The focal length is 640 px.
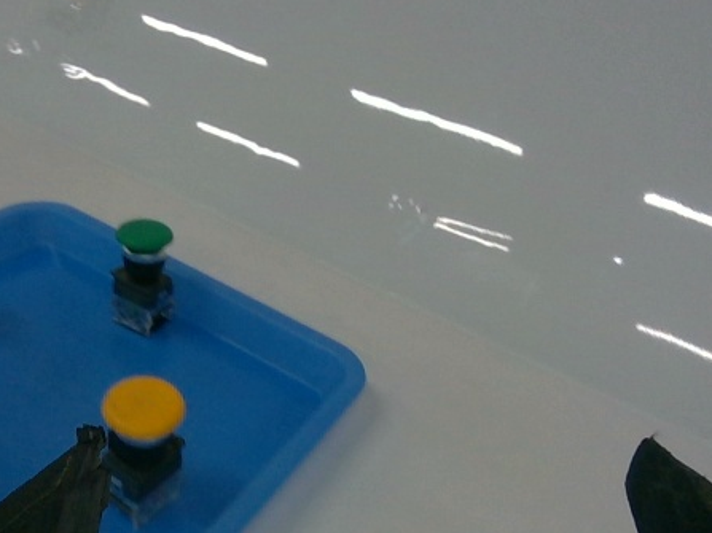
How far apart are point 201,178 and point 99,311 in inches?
9.42

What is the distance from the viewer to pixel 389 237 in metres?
0.59

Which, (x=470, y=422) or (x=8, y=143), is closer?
(x=470, y=422)

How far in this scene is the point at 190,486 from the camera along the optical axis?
340mm

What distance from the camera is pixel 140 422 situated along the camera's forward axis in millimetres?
275

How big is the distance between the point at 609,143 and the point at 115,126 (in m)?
0.50

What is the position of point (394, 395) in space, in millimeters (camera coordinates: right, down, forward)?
(27, 93, 454)

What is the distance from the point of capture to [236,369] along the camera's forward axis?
0.43m

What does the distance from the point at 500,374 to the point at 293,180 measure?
269 mm

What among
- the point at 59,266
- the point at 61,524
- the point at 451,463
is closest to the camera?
the point at 61,524

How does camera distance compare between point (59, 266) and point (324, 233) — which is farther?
point (324, 233)

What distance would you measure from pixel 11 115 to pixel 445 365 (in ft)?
1.95

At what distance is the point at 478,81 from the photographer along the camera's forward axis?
22.11 inches

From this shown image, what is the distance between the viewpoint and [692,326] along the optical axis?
0.51m

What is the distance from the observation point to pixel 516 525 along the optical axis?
0.38 m

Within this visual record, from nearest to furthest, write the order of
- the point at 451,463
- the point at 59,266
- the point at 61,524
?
the point at 61,524
the point at 451,463
the point at 59,266

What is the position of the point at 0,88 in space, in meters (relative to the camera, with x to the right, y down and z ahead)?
(-0.427, -0.215, 0.747)

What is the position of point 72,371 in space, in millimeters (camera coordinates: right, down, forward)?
(-185, 68, 396)

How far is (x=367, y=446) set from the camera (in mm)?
405

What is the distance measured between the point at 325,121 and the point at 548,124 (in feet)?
0.65

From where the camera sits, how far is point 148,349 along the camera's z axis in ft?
1.41

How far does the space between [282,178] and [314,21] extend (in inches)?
5.81

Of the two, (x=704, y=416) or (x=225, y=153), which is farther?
(x=225, y=153)
